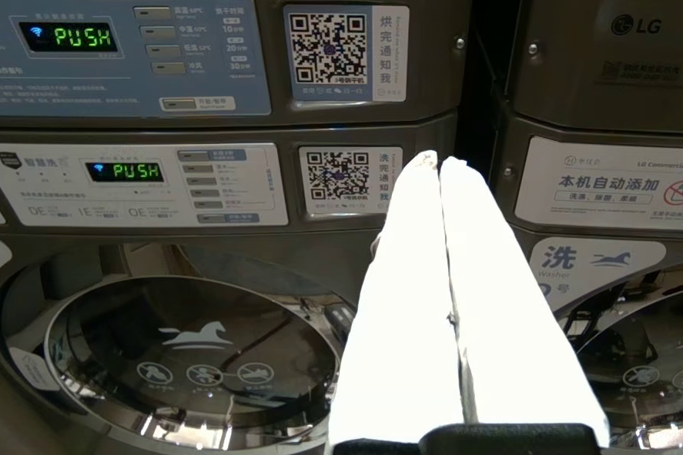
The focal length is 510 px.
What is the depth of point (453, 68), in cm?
45.4
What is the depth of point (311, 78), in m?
0.433
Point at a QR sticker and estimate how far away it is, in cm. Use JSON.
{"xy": [328, 34], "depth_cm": 40.9}
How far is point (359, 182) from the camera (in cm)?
51.2
